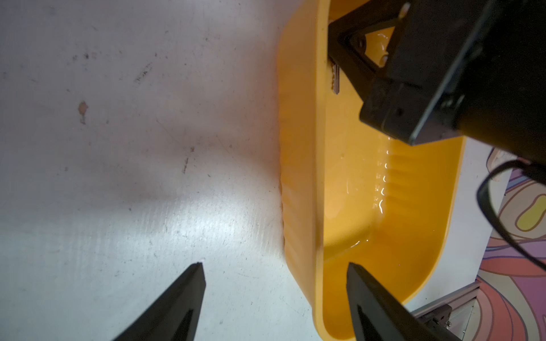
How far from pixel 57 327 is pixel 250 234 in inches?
4.88

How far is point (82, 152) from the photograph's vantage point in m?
0.103

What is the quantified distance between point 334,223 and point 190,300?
15.6 centimetres

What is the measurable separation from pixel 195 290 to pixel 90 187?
3.25 inches

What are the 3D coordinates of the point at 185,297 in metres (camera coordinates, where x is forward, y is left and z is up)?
(0.077, 0.036, -0.049)

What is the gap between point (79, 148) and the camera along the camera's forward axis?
10.2 cm

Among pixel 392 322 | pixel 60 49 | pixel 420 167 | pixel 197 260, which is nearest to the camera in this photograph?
pixel 392 322

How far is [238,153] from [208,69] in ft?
0.183

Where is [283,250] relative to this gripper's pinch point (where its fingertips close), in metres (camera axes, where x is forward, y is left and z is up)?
(0.085, -0.009, -0.023)

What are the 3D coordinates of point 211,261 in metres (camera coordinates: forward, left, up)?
(0.150, 0.049, -0.069)

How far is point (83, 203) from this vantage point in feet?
0.352

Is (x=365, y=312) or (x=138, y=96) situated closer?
(x=365, y=312)

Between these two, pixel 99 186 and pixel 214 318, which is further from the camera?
pixel 214 318

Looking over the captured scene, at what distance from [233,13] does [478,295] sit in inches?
33.44

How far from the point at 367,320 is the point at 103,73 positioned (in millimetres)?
168

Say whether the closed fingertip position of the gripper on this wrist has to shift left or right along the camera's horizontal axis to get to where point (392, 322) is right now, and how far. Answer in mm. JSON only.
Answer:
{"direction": "right", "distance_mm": 38}

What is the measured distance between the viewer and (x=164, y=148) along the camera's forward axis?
0.120 m

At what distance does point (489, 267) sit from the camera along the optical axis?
0.521 metres

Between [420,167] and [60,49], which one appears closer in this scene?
[60,49]

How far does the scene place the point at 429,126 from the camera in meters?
0.080

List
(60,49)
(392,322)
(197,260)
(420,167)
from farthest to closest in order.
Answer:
1. (420,167)
2. (197,260)
3. (60,49)
4. (392,322)

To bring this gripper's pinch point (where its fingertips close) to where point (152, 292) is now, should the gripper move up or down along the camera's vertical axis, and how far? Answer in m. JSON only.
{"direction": "down", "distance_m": 0.032}

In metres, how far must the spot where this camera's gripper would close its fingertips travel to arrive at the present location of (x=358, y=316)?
0.041

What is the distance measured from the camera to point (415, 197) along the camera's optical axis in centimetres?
20.4

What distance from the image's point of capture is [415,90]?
78mm

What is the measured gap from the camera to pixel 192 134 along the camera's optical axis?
126mm

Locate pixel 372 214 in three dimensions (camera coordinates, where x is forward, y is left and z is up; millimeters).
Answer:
(230, -119, -52)
